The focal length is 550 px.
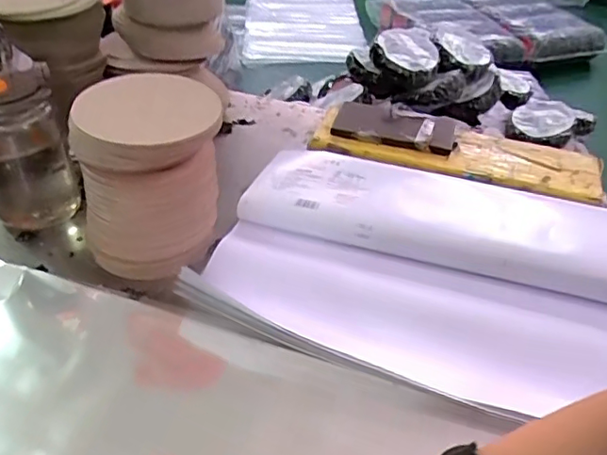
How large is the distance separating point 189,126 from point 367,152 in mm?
341

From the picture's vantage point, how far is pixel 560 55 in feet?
8.087

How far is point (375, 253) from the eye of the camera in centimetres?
67.7

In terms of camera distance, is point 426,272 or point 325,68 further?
point 325,68

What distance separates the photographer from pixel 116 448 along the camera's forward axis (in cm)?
48.5

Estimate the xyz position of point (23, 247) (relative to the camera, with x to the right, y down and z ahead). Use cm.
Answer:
(-33.6, 2.5, 67.6)

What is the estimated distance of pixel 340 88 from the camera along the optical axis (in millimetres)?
1468

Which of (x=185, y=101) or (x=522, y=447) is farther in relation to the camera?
(x=185, y=101)

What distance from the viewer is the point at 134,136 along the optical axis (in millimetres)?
531

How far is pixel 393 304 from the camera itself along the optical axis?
61.1 cm

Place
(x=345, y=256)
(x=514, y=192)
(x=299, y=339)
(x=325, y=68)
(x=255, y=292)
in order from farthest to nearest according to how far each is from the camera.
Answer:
(x=325, y=68) > (x=514, y=192) > (x=345, y=256) > (x=255, y=292) > (x=299, y=339)

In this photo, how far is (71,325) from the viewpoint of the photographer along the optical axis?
1.880 ft

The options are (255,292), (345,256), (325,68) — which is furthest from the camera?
(325,68)

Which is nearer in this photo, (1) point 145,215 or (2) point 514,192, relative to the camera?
(1) point 145,215

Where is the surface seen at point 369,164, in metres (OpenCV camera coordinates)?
(0.096, -0.090, 0.804)

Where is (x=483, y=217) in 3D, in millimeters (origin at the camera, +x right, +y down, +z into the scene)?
(232, -13, 709)

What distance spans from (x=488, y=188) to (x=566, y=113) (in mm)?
846

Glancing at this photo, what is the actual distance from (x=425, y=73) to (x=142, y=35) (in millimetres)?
732

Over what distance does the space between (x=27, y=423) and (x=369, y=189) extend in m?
0.473

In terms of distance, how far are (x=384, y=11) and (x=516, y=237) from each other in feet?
7.573

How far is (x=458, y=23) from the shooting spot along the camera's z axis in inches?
101.89

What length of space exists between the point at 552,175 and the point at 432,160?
0.560 feet

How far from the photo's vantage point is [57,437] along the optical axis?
48.7 centimetres
